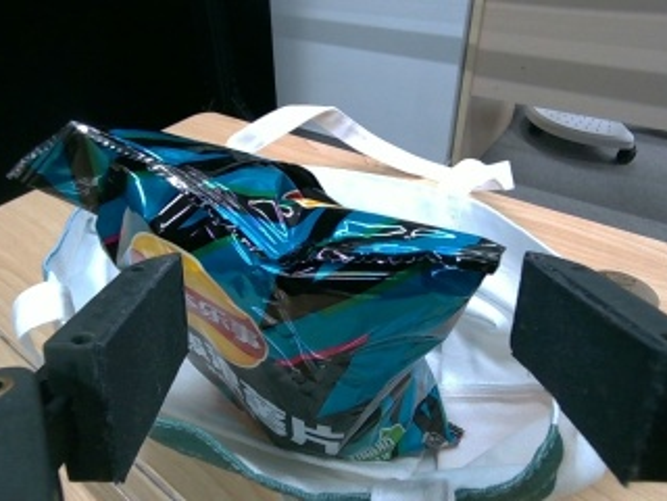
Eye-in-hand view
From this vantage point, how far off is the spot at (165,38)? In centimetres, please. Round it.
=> 137 cm
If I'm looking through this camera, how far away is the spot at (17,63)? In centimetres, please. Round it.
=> 110 cm
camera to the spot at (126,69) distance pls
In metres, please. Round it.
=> 1.32 m
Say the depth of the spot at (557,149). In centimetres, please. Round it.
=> 175 cm
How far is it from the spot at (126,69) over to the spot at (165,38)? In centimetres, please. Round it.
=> 16 cm
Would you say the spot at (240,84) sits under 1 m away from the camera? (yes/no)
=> no
